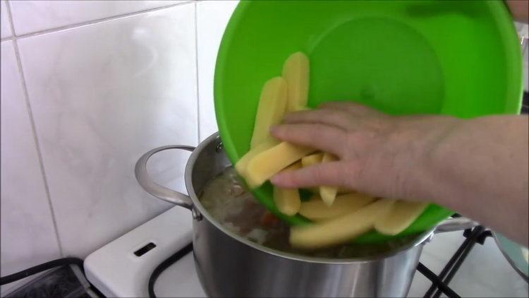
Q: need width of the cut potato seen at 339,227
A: 2.4 centimetres
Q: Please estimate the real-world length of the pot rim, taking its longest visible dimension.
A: 22.8 centimetres
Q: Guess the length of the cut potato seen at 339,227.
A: 10.7 centimetres
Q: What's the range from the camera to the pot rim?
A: 69.0 centimetres
